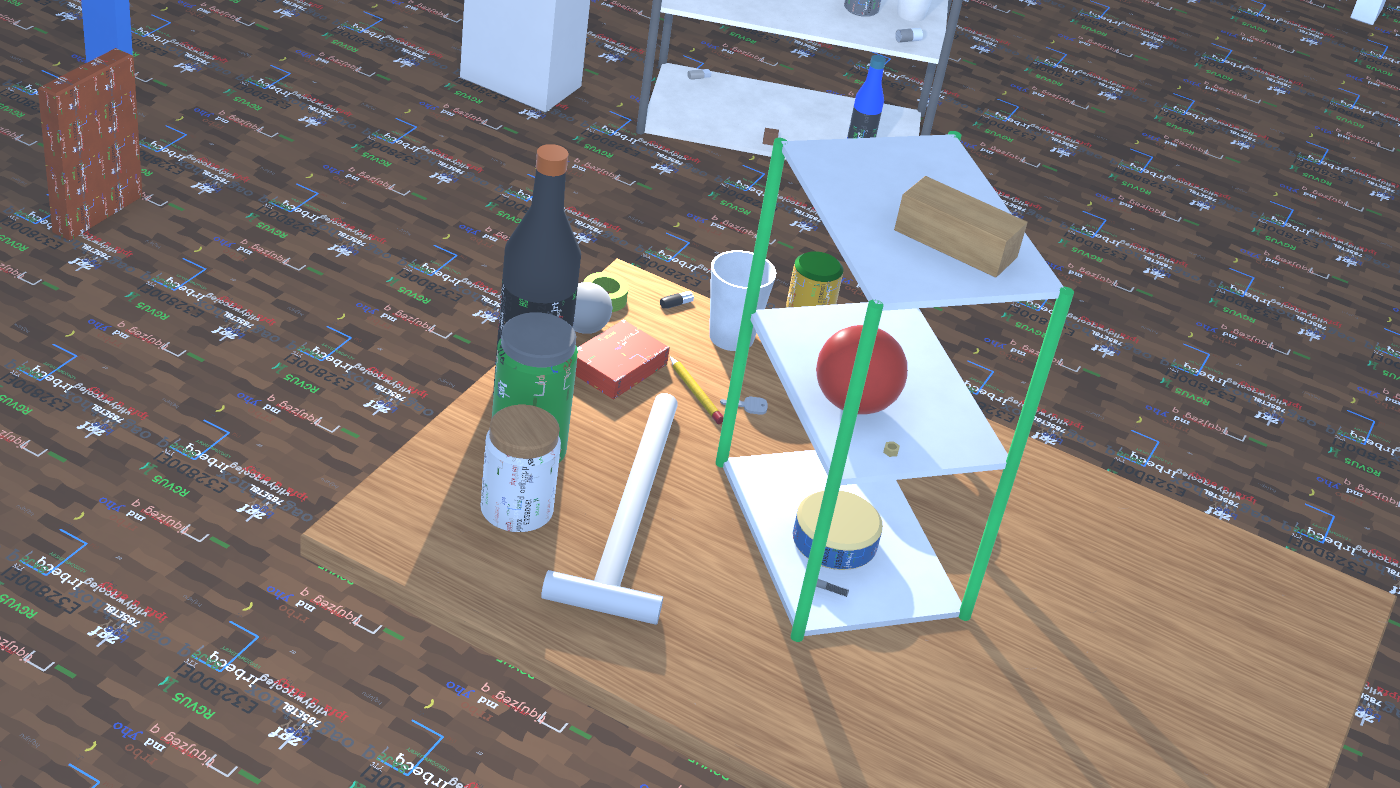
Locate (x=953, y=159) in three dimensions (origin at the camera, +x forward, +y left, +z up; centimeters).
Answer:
(169.6, -23.1, 21.4)

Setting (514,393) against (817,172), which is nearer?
(817,172)

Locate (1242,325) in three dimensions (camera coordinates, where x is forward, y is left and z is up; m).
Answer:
(3.678, -1.072, 0.135)

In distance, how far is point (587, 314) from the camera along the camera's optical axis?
202.5 centimetres

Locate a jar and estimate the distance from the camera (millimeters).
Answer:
(520, 468), 1743 millimeters

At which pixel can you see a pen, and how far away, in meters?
(697, 391), 1.995 meters

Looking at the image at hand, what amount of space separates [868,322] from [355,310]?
1.983 m

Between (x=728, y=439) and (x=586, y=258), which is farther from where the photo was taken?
(x=586, y=258)

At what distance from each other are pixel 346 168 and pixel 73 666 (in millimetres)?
1367

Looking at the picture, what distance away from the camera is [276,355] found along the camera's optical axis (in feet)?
10.535

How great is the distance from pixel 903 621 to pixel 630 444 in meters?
0.348

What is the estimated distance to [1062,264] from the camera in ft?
12.348

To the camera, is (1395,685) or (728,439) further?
(1395,685)

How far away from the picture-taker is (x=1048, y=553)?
1881 mm

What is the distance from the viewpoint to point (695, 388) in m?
1.998

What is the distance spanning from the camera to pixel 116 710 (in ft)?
8.430

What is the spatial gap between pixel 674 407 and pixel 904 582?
316 millimetres

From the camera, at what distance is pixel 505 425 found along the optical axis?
175.3 cm

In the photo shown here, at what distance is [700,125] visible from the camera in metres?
3.979
